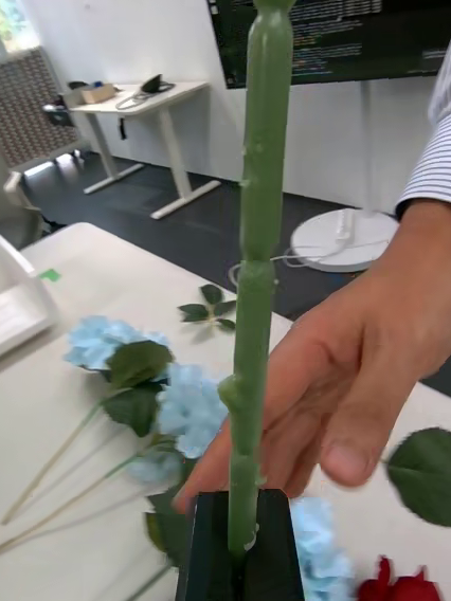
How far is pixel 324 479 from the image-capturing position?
44.2 cm

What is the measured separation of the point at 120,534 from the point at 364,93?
1.924 meters

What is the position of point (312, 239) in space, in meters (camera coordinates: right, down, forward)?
(0.440, -0.307, 2.091)

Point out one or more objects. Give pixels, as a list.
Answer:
- green flower stem (260, 272)

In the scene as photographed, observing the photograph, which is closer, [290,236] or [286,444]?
[286,444]

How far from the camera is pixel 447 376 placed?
1335 mm

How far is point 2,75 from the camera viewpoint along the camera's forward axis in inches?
148.58

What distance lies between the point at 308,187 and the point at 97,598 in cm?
231.9

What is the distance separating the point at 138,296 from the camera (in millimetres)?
800

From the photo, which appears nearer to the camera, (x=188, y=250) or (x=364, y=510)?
(x=364, y=510)

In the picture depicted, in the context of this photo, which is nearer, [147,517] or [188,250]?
[147,517]

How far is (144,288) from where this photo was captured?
81.5 centimetres

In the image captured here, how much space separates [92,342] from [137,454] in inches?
5.92

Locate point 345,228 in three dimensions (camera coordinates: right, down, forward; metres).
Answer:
(0.602, -0.364, 2.070)

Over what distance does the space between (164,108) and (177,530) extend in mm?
2619

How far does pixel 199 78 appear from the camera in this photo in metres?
2.503

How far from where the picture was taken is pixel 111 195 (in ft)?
10.905

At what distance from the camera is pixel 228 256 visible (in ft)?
7.299
